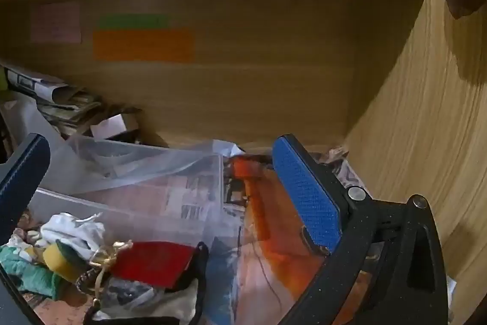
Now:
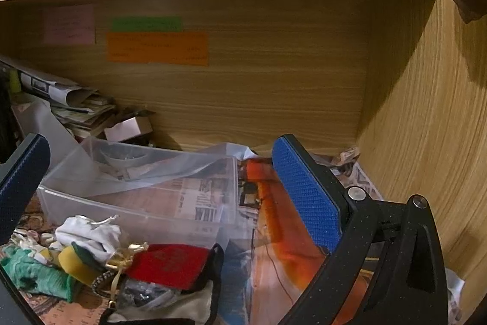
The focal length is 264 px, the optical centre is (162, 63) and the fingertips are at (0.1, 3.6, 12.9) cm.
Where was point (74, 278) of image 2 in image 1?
[59, 276]
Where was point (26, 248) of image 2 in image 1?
[11, 246]
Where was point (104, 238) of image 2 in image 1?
[89, 236]
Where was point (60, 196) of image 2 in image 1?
[48, 194]
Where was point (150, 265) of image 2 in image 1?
[134, 263]
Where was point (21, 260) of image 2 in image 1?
[7, 257]
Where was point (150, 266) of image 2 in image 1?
[134, 264]
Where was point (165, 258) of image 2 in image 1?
[149, 256]
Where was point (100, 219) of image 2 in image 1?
[85, 217]
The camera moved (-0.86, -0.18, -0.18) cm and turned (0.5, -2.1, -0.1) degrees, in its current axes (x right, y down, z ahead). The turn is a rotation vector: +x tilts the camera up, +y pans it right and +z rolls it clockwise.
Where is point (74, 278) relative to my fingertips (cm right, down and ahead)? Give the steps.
Match in image 1: (59, 276)
Lens distortion: too large to triangulate
Depth by eye ≈ 20.5 cm
Right of the camera ≈ -9.6 cm
Down from the camera ≈ 23.6 cm
From the fingertips = (right, down, depth) − fingertips = (-9.6, 23.6, 20.5) − (0.1, 3.6, 12.9) = (-9.7, 20.0, 7.6) cm
Between the fingers? no
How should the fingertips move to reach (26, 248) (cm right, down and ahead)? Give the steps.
Match in image 1: (11, 246)
Lens distortion: too large to triangulate
Depth by eye ≈ 22.5 cm
Right of the camera ≈ -16.2 cm
Down from the camera ≈ 22.0 cm
From the fingertips = (right, down, depth) − fingertips = (-16.2, 22.0, 22.5) − (0.1, 3.6, 12.9) = (-16.3, 18.4, 9.6) cm
Between the fingers? no
